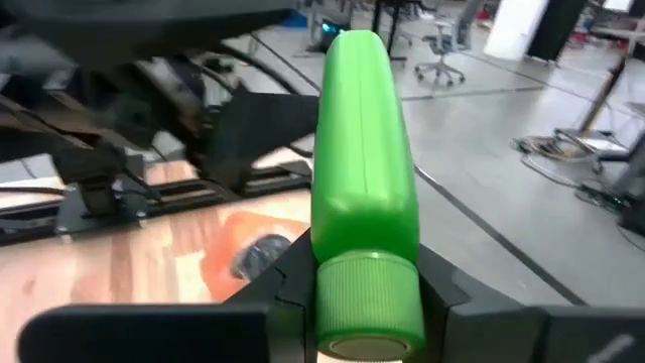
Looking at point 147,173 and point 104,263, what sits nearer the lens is point 104,263.
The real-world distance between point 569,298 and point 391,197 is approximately 209 cm.
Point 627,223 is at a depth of 218 cm.
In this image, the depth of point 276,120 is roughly 16 cm.
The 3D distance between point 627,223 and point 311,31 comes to 530 cm.
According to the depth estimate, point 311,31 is 593 cm from the camera.
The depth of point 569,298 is 165 cm.
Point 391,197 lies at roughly 6 cm from the camera.
